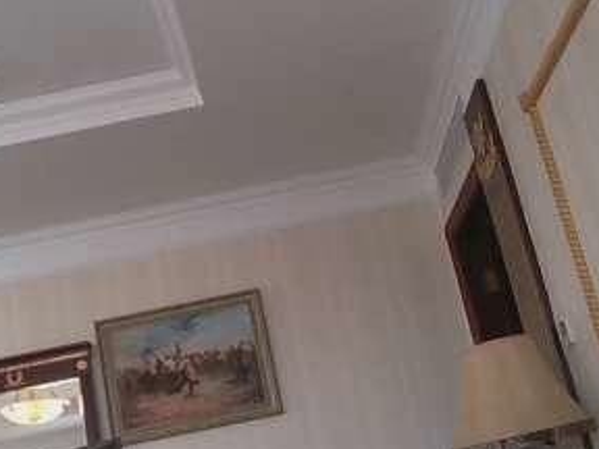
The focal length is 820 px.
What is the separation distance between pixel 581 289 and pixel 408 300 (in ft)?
5.118

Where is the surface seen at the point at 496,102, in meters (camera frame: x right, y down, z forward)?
(0.667, -0.412, 2.816)

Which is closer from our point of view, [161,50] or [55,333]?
[161,50]

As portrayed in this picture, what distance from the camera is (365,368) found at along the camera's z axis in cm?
374.1

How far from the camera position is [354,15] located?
9.215 feet

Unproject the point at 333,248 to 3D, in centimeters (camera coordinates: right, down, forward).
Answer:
(16.3, 11.8, 393.5)

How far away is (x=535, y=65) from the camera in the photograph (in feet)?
7.726

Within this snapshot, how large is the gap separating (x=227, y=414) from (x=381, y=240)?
1.105m

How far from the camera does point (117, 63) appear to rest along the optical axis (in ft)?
9.777

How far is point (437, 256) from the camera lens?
3.909m

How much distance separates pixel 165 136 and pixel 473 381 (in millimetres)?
1619

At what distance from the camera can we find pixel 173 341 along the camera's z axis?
379.5 centimetres

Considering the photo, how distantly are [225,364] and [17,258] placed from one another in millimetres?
1155

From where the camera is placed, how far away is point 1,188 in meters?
3.434

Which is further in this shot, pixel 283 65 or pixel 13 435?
pixel 13 435

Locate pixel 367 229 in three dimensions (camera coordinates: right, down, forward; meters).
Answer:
(0.324, 0.029, 3.963)

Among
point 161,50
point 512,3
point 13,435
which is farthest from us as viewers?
point 13,435

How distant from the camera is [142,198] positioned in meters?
3.826

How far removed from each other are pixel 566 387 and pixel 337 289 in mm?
1487

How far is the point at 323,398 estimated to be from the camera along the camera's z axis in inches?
145.73

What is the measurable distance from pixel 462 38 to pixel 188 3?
100.0cm

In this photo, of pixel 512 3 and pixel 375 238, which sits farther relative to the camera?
pixel 375 238

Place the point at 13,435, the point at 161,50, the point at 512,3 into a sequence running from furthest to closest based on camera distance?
the point at 13,435 > the point at 161,50 > the point at 512,3
